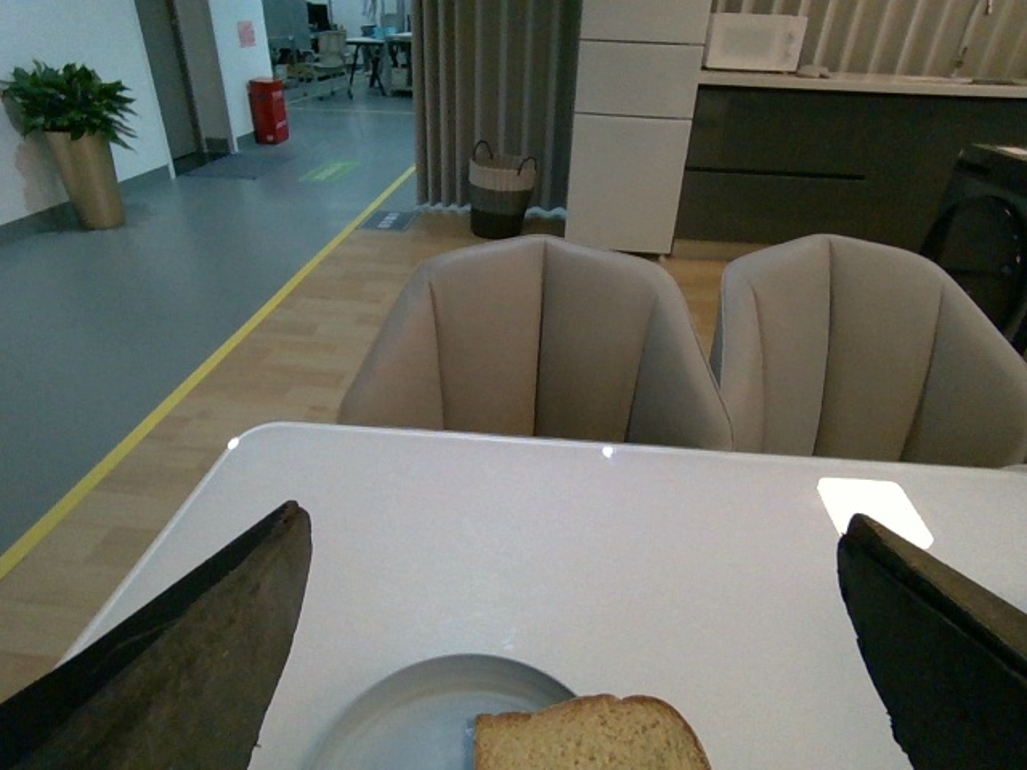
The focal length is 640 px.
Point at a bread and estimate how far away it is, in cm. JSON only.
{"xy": [592, 737], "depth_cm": 38.6}
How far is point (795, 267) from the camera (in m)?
0.821
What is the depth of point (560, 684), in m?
0.436
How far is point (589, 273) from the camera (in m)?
0.791
